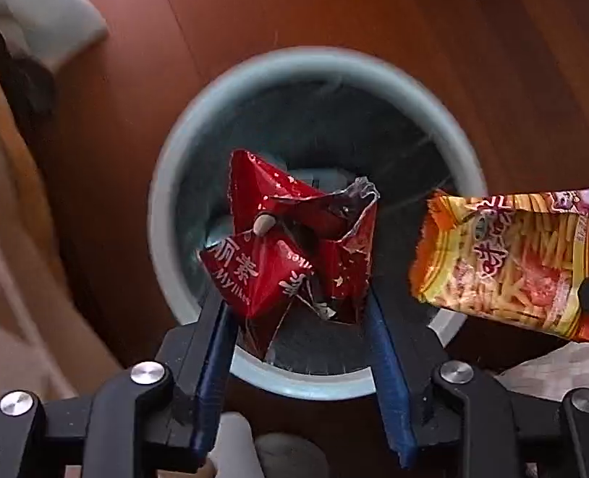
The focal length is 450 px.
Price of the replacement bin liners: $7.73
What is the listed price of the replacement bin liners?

The replacement bin liners are priced at $7.73.

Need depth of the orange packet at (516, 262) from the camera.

approximately 7.8 in

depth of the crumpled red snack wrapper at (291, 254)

approximately 4.0 in

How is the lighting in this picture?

Dim, with a blurry background

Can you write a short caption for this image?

A gripper holds a crumpled wrapper over a round bin.

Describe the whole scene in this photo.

A black gripper is positioned above a round bin that stands on a reddish-brown wooden floor, with a crumpled red wrapper between its jaws. To the right is a colorful orange and yellow snack packet, and blurry pale and brown items surround the bin.

